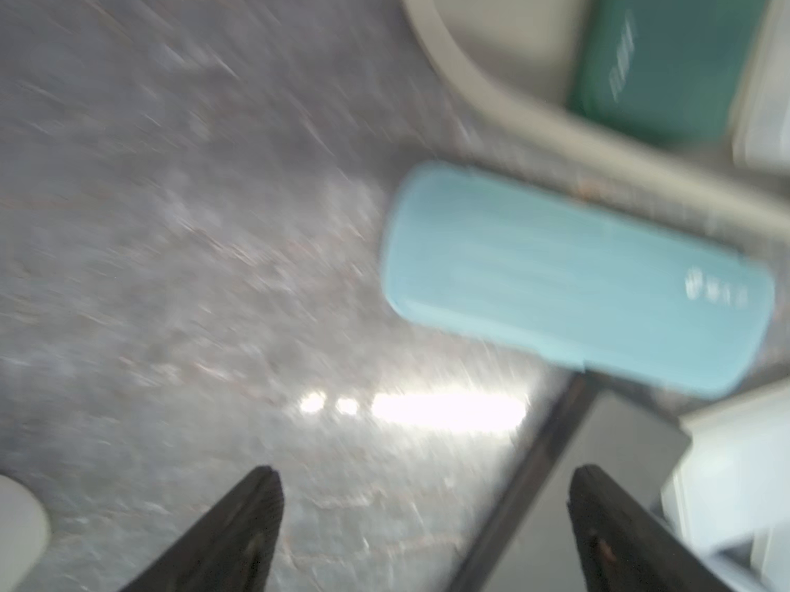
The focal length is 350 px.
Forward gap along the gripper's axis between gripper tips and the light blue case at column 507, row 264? ~107 mm
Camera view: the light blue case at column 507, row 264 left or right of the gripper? right
